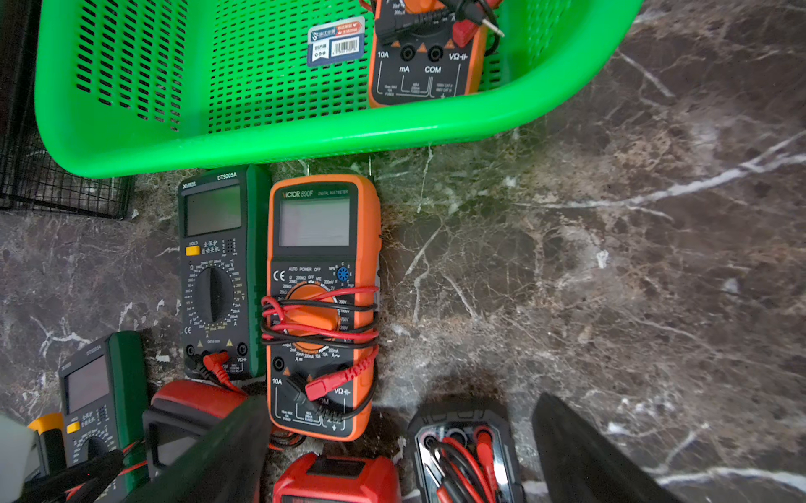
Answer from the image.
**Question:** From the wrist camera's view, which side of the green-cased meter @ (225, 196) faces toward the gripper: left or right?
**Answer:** right

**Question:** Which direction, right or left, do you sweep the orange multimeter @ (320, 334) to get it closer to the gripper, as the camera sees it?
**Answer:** right

